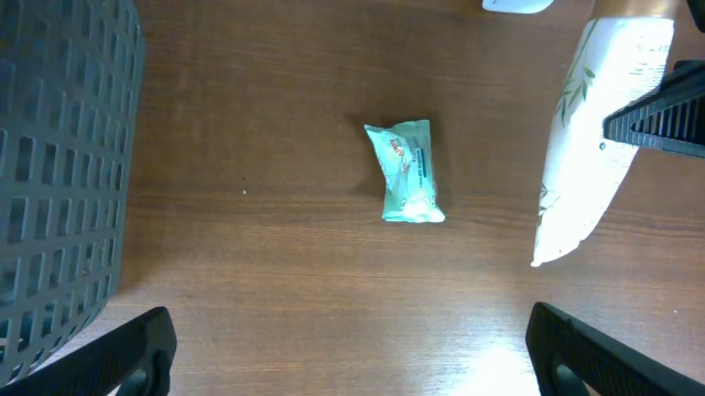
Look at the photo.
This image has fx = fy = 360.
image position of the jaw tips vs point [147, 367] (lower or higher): higher
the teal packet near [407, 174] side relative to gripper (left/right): right
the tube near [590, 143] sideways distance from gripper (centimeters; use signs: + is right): 19.0
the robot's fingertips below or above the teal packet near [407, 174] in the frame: below
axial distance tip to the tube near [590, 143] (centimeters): 20.6
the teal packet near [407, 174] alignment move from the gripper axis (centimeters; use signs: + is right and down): (5.8, 7.8)
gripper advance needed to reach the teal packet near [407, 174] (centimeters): 29.7
